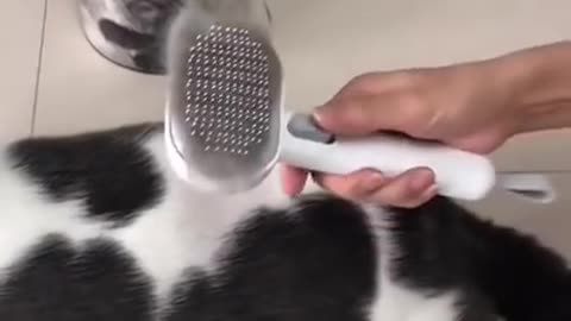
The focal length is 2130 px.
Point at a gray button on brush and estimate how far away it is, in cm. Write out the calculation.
Pixel: (308, 130)
Edge pixels: (289, 120), (333, 140)
Span in the image = sqrt((333 - 289)**2 + (140 - 120)**2) = 48 px
Real span ~ 2.7 cm
Distance from the camera = focal length * real span / span in the image = 2130 * 2.7 / 48 = 119.8 cm
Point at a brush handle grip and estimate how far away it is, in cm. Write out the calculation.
Pixel: (387, 157)
Edge pixels: (282, 140), (494, 176)
Span in the image = sqrt((494 - 282)**2 + (176 - 140)**2) = 215 px
Real span ~ 12.2 cm
Distance from the camera = focal length * real span / span in the image = 2130 * 12.2 / 215 = 120.9 cm
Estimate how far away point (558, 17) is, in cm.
148.9
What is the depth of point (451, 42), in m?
1.476
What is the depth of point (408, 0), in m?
1.486
